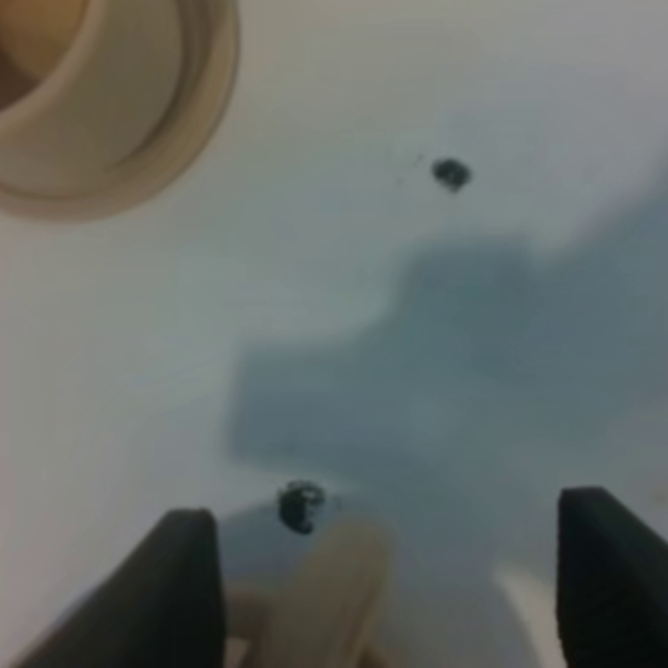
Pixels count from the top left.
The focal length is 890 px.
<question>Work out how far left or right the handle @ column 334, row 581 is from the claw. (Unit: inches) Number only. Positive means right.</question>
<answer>-0.2</answer>
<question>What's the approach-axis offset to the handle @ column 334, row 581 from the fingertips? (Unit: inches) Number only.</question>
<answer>1.6</answer>
